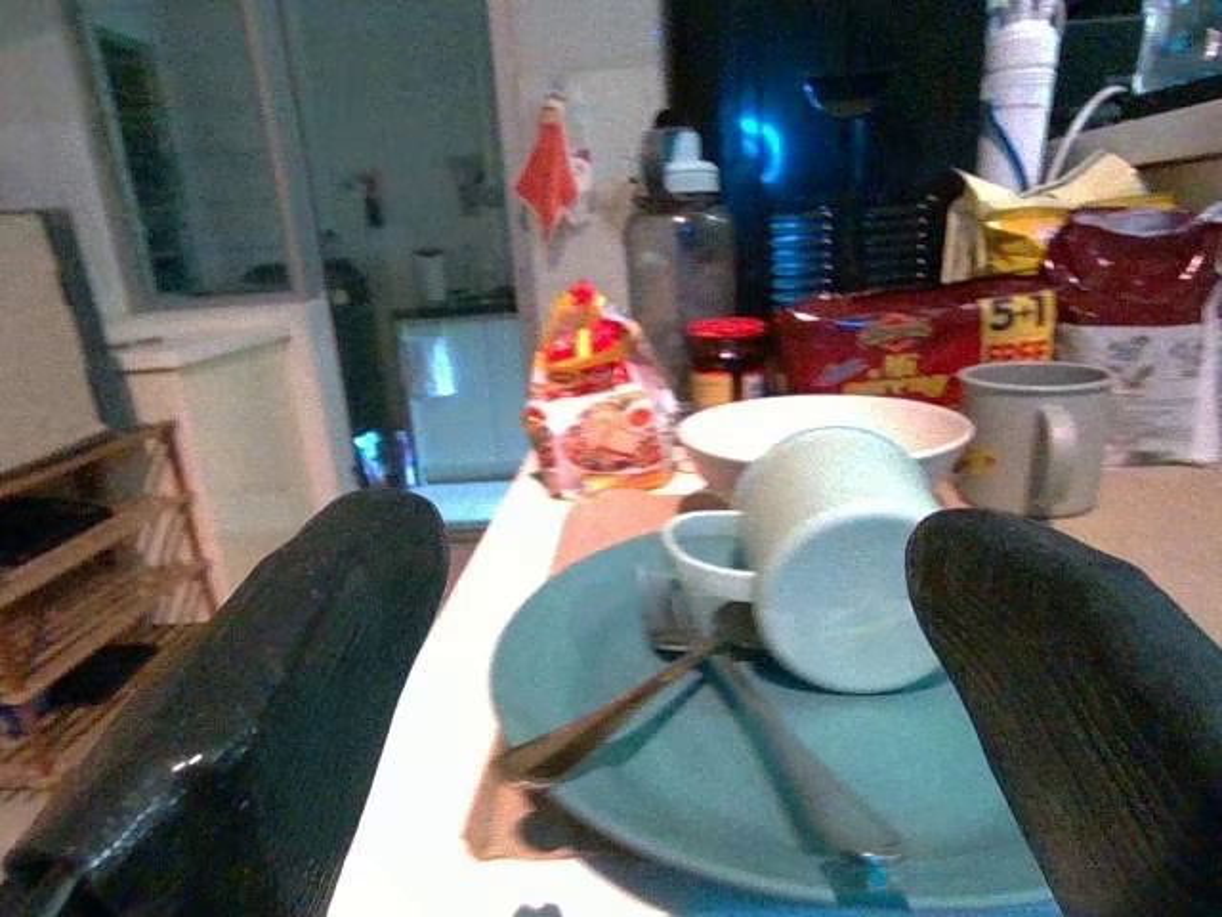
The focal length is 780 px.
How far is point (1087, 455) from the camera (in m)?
0.431
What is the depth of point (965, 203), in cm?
65.0
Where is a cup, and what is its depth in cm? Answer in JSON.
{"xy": [808, 545], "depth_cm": 25.6}
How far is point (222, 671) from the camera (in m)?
0.061
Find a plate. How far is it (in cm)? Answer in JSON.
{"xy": [680, 788], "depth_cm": 23.3}
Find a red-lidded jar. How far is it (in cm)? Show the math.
Pixel: (728, 348)
Edge pixels: (692, 363), (766, 363)
Size in pixels = 766 - 692 = 74 px
Actual size ≈ 5.5 cm
Distance = focal length * actual size / size in pixels = 780 * 5.5 / 74 = 58.0 cm
